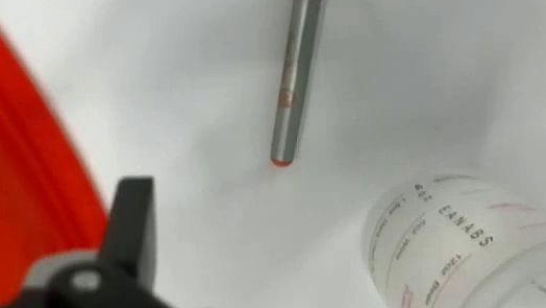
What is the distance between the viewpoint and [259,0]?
1.002 feet

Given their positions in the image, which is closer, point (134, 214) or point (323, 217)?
point (134, 214)

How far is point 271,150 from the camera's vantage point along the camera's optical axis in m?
0.326

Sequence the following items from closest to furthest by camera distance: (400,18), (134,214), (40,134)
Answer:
(134,214) < (40,134) < (400,18)

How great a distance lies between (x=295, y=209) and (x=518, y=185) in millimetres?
107

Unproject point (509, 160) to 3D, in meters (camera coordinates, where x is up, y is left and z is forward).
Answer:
(-0.002, -0.107, 0.360)

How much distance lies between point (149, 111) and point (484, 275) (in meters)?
0.140

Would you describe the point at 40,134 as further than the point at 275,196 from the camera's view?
No

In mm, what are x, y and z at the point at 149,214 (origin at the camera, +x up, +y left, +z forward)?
(-11, 23, 140)

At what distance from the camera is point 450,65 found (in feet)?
1.106

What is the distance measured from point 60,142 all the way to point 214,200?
0.230 feet

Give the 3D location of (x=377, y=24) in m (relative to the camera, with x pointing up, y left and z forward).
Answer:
(0.054, -0.043, 0.322)

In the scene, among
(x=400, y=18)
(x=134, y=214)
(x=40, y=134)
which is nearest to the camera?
(x=134, y=214)

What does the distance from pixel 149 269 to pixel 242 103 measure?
184mm

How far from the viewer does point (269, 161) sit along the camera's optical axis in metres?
0.328

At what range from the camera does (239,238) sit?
335 mm

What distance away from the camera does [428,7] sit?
0.326 meters

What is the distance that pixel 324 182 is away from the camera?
0.338m

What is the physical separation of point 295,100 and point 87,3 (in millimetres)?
94

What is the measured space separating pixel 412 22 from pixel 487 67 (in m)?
0.042

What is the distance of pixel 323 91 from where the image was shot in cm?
32.5

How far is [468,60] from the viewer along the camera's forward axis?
0.339 m
